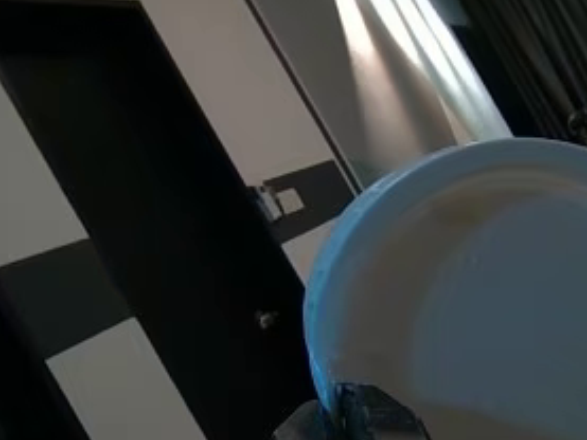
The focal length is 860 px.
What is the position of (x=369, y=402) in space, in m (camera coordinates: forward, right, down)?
(0.095, 0.008, 0.021)

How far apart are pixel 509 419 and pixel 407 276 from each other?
26 mm

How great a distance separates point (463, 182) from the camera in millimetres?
130

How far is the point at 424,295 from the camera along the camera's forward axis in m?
0.129

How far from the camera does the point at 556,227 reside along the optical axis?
134 mm

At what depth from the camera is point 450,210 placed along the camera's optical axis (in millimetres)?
130

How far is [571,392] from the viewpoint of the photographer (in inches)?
5.03

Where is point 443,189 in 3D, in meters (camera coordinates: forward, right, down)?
(0.129, 0.022, -0.004)

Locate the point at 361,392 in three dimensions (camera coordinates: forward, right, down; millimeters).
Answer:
(100, 8, 20)

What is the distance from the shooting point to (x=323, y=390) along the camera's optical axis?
0.385ft

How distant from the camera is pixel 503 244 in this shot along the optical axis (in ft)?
0.433

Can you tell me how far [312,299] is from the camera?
0.120 m

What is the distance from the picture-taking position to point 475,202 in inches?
5.16
